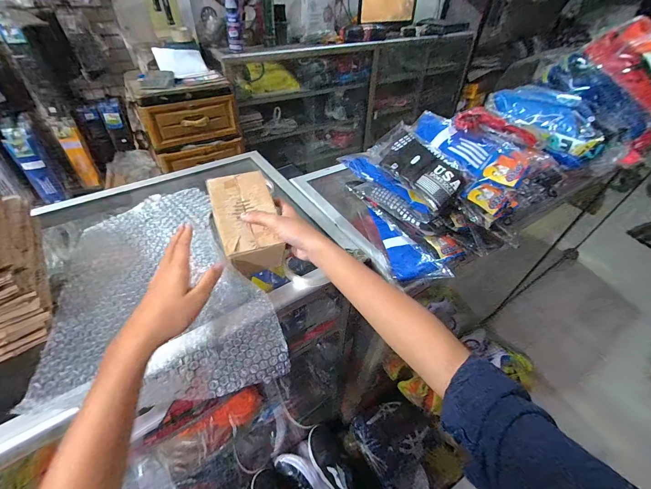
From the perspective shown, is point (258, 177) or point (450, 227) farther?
point (450, 227)

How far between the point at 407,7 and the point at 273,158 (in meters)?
1.334

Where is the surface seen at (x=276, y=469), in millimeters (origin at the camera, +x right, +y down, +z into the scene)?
(-148, 680, 912)

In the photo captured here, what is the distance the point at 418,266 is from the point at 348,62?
181.1 centimetres

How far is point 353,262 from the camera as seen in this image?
0.392m

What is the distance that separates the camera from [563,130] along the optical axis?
0.665 meters

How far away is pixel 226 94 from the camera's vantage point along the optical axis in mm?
1441

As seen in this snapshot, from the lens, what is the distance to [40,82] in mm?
1303

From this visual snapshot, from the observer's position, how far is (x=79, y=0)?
121.8cm

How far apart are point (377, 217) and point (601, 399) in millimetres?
1679

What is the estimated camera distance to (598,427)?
127.5 cm

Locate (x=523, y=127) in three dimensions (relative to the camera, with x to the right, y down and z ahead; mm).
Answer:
(359, -211, 546)

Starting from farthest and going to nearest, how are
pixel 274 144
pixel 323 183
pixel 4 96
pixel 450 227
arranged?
1. pixel 274 144
2. pixel 4 96
3. pixel 323 183
4. pixel 450 227

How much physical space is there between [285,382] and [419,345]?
31.59 inches

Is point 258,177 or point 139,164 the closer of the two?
point 258,177

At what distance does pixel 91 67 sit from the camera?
1389mm

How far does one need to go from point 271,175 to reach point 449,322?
107.0 cm

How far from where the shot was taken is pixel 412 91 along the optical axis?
8.329 feet

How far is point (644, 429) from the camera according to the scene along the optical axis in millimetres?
1352

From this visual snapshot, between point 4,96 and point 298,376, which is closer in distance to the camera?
point 298,376

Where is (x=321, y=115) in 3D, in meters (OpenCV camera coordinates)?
(-0.026, -0.866, 2.025)

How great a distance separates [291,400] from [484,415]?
0.855 m

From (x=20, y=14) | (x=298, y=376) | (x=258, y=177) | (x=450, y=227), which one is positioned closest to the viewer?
(x=258, y=177)
